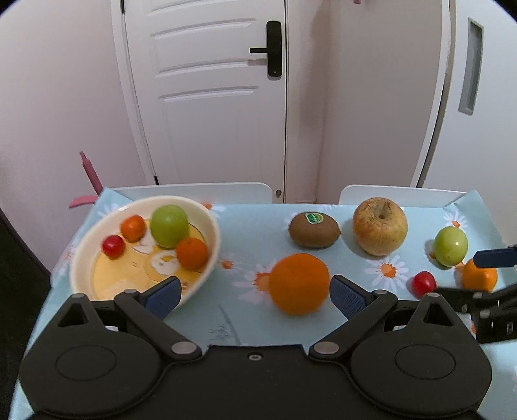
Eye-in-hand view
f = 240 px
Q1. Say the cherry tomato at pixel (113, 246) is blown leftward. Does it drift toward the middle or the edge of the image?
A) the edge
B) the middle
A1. A

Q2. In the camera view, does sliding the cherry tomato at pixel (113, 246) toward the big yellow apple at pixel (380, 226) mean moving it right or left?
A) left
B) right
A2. B

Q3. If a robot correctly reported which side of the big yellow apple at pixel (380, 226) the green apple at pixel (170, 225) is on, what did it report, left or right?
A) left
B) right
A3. A

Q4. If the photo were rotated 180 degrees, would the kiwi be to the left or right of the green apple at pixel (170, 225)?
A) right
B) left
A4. B

